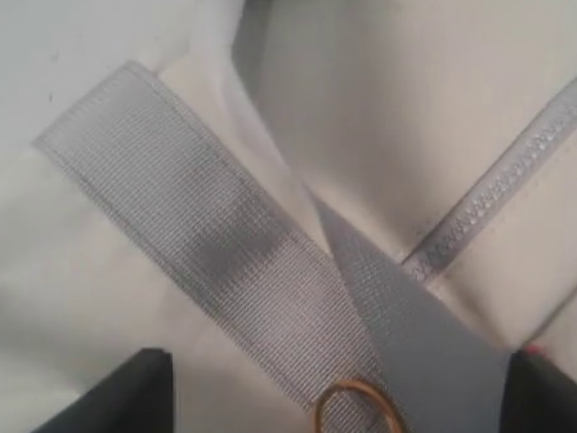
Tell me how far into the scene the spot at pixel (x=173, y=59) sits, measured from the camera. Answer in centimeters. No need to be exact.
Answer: About 21cm
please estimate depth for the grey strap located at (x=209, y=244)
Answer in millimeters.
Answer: About 182mm
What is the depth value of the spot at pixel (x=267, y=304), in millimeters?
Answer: About 181mm
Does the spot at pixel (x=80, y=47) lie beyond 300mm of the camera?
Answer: Nope
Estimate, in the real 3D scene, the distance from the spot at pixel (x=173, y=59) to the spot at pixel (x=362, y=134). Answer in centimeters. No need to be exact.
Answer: About 7cm
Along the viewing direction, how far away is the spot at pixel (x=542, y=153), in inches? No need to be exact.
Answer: About 8in
